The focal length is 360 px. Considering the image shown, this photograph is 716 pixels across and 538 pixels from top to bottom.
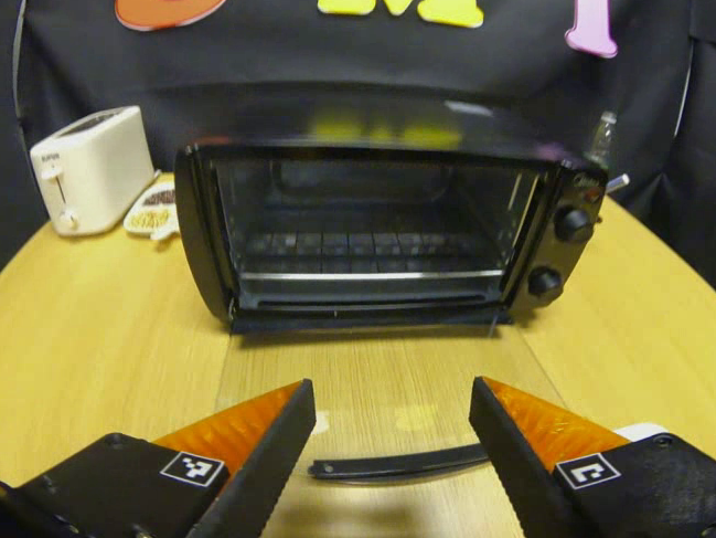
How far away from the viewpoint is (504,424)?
0.337ft

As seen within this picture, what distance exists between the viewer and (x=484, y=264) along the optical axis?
12.39 inches

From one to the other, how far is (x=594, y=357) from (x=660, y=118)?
0.85 metres

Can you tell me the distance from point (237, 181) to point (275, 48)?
1.447 feet

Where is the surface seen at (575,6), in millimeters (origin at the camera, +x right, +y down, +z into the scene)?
(445, -634, 436)

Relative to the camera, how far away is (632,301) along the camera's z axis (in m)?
0.35

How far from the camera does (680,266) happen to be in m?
0.40

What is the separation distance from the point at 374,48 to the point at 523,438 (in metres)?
0.68

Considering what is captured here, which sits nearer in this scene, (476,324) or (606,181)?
(606,181)

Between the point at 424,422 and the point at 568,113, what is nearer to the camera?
the point at 424,422

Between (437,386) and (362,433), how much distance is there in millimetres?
78

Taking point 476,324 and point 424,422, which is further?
point 476,324

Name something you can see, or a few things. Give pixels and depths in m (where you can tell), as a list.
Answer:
- wooden table (75, 351)
- small patterned packet (155, 212): 0.438 m

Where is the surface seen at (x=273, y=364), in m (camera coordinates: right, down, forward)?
(-0.074, 0.092, 0.287)

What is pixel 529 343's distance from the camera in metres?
0.31

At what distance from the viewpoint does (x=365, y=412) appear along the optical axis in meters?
0.25

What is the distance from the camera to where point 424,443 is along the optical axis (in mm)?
232

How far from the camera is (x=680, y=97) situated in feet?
1.80
